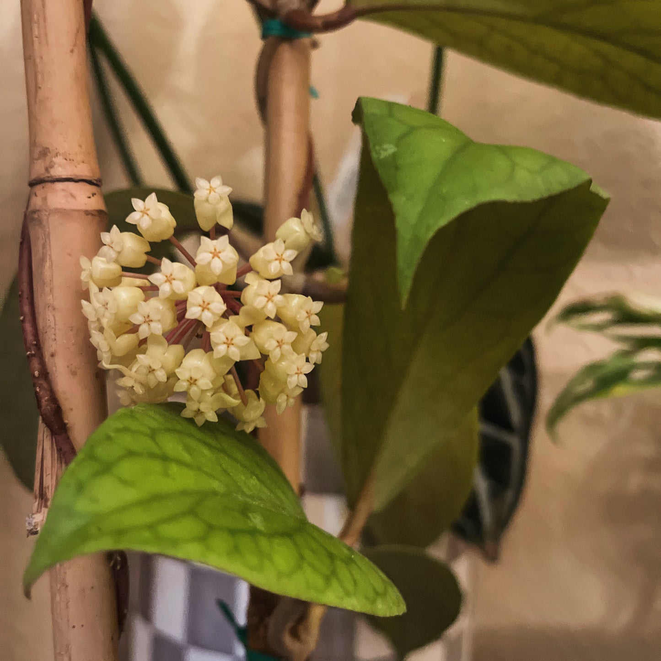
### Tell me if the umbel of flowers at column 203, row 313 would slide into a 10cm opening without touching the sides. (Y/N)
Y

